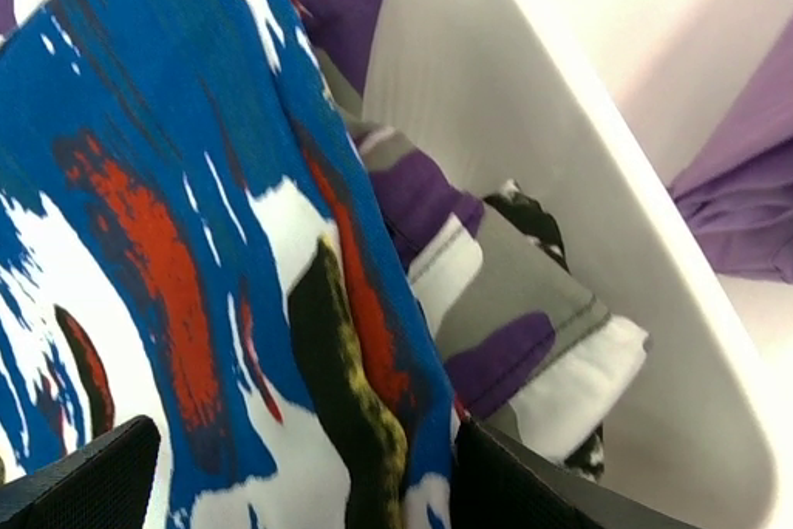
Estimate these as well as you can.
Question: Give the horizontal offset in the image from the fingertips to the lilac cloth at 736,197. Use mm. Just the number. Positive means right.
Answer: 184

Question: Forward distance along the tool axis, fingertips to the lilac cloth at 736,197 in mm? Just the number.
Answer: 135

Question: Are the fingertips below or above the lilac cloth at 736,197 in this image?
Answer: below

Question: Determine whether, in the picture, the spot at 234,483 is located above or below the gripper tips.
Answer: below

